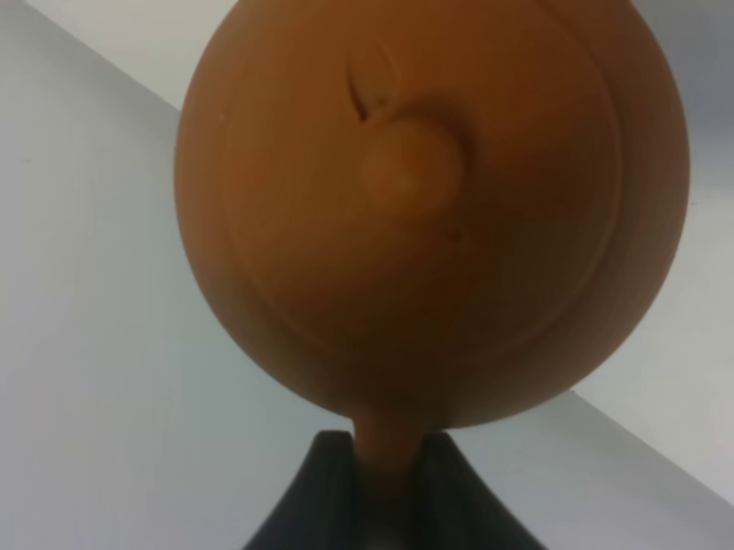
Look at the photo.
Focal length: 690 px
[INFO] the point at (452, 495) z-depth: 0.095 meters
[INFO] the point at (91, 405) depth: 0.392 meters
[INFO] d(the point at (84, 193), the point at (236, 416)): 0.166 meters
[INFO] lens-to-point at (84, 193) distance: 0.430 meters
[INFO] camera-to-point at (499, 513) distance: 0.091 meters
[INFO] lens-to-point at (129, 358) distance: 0.405 meters
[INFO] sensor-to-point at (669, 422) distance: 0.379 meters
